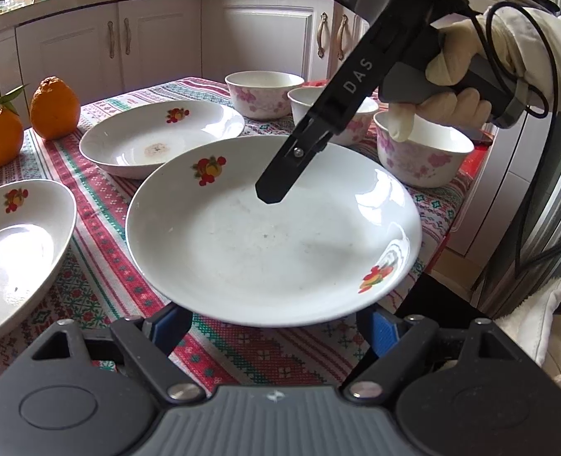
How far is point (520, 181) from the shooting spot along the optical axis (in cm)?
64.9

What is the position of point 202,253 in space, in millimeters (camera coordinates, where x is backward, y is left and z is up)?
(-182, 47, -15)

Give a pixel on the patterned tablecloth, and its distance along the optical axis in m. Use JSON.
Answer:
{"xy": [104, 280], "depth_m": 0.181}

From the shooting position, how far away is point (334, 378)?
144 mm

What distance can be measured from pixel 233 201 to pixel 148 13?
1.119 meters

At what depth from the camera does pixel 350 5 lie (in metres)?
0.197

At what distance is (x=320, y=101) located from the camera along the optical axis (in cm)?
13.8

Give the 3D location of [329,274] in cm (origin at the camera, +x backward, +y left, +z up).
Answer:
(-17.3, -2.8, -2.6)

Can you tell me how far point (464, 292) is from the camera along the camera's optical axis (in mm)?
916

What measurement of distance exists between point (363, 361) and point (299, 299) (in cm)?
5.3

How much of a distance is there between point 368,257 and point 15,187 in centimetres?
30.5

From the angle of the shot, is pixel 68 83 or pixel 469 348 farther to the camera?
pixel 68 83

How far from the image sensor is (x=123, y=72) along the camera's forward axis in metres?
0.941

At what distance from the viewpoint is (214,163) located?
0.729ft

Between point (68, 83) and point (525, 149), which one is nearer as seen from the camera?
point (525, 149)

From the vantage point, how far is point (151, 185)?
18.5 cm

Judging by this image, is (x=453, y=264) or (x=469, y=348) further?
(x=453, y=264)

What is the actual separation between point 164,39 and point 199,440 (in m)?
1.306
